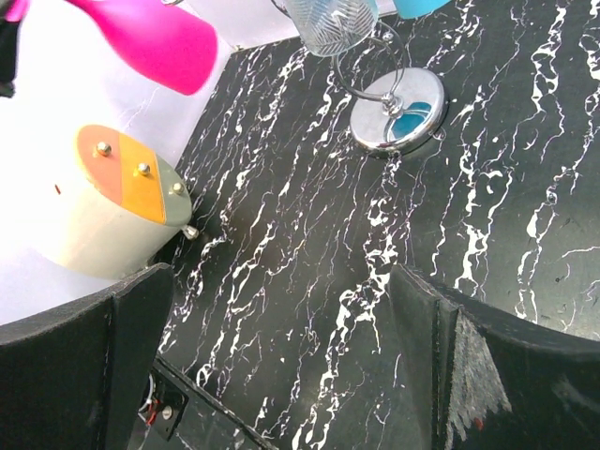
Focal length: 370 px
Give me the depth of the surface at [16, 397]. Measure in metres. 0.063 m
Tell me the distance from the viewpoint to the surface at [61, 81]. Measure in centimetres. 71.5 cm
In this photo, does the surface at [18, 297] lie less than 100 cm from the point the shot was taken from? Yes
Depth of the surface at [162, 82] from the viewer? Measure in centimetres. 38.8 cm
